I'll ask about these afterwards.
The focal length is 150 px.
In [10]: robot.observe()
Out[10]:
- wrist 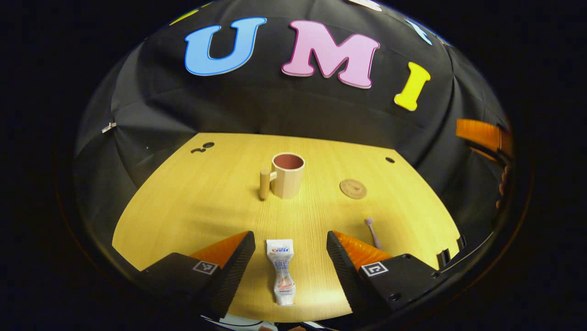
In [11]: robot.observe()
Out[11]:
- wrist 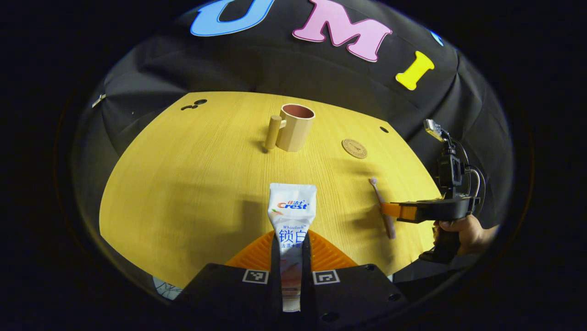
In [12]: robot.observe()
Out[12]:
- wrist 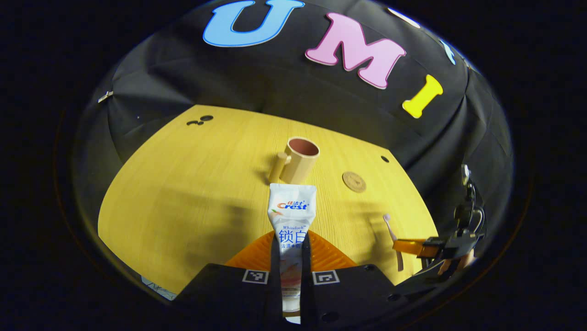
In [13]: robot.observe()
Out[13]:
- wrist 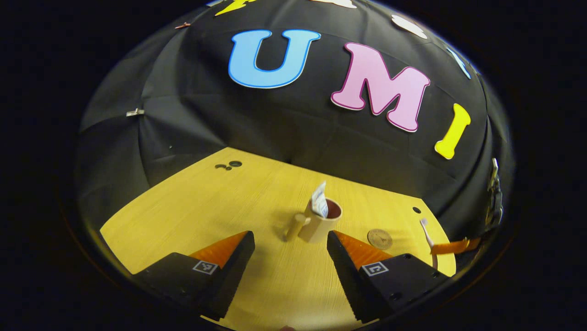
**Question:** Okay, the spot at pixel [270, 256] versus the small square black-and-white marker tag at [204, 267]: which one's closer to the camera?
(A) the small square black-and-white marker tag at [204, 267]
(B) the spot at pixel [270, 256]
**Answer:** (A) the small square black-and-white marker tag at [204, 267]

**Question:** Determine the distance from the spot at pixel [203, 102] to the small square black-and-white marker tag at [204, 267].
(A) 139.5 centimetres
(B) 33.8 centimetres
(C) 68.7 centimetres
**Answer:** (C) 68.7 centimetres

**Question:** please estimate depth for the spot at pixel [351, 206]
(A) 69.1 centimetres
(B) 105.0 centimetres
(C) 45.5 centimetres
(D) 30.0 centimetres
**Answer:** (C) 45.5 centimetres

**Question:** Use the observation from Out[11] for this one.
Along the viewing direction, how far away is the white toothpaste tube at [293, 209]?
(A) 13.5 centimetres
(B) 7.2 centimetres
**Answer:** (A) 13.5 centimetres

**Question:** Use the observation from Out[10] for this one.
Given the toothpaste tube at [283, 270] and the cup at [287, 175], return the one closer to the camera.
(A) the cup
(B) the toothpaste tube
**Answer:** (B) the toothpaste tube

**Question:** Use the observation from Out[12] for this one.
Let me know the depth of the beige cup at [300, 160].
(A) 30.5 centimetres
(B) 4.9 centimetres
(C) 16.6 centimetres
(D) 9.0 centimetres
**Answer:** (A) 30.5 centimetres

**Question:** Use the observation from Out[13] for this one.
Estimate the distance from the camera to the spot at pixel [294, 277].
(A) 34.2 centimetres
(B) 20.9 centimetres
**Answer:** (B) 20.9 centimetres

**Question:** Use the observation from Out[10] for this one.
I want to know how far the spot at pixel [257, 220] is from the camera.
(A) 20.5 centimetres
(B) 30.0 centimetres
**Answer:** (B) 30.0 centimetres

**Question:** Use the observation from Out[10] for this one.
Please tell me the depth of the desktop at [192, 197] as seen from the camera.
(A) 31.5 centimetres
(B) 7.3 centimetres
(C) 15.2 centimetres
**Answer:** (A) 31.5 centimetres

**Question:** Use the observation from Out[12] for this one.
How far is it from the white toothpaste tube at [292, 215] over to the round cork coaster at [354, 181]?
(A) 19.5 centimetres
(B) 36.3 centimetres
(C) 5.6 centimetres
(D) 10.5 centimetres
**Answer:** (B) 36.3 centimetres

